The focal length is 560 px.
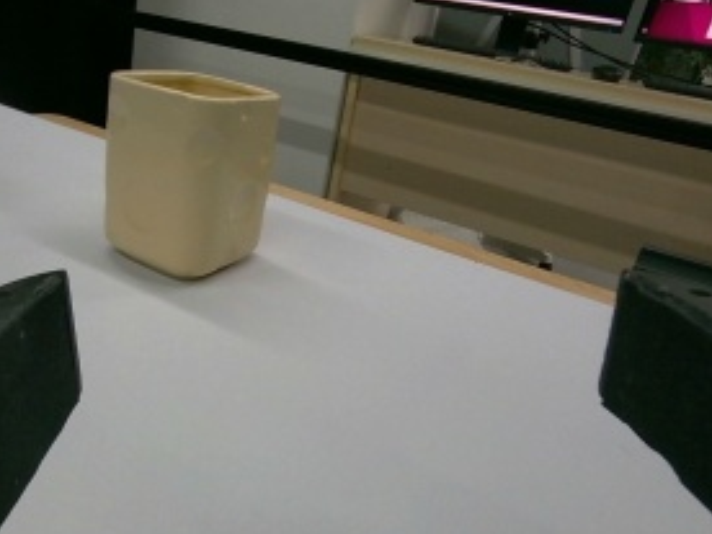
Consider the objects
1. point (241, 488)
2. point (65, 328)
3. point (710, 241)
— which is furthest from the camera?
point (710, 241)

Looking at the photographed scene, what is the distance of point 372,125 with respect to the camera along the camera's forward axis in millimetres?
1546

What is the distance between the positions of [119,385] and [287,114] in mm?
1464

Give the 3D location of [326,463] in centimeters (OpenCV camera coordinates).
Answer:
(-1.2, 7.6, 22.0)

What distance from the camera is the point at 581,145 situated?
1353 mm

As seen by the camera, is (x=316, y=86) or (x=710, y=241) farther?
(x=316, y=86)

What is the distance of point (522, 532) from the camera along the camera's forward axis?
0.21 m

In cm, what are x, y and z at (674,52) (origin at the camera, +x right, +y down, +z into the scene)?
(97.4, -66.3, 183.1)

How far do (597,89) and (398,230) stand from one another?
896 millimetres

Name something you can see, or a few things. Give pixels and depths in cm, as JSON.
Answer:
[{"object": "cup", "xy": [189, 171], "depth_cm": 29.4}]

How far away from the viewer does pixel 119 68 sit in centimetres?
159.2

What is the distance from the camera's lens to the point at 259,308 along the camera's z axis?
319 millimetres

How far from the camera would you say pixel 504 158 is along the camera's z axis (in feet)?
4.70

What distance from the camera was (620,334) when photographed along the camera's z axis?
94 millimetres

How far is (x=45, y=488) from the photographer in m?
0.18

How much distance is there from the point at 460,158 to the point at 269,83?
588 mm

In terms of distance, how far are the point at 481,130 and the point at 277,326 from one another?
1.24m

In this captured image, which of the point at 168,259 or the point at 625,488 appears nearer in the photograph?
the point at 625,488
